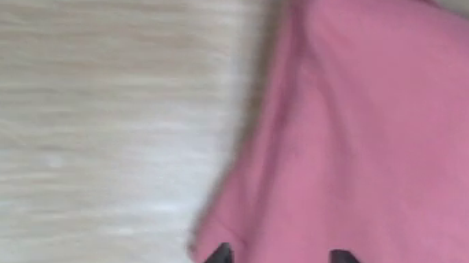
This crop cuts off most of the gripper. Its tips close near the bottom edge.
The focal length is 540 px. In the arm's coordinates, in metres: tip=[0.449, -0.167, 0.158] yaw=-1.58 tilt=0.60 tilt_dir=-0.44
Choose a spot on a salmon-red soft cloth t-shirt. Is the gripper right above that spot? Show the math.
Salmon-red soft cloth t-shirt: pixel (434, 145)
Spot straight below the gripper: (209, 136)
Gap right in the image ≈ 0.120 m
Gap up in the image ≈ -0.009 m
Image right, in the arm's axes = (cos(yaw), sin(yaw)) = (cos(-1.58), sin(-1.58)) = (-0.009, -1.000)
Image up, in the arm's axes = (-sin(yaw), cos(yaw)) = (1.000, -0.009)
Move = gap right × image right + gap up × image up = 0.120 × (-0.009, -1.000) + (-0.009) × (1.000, -0.009) = (-0.010, -0.120) m
Goal = tip + move = (0.449, -0.167) + (-0.010, -0.120) = (0.439, -0.287) m
Distance to move = √((-0.010)² + (-0.120)²) = 0.120 m
Lined up (within 0.02 m)? 0.120 ≥ 0.02, so no
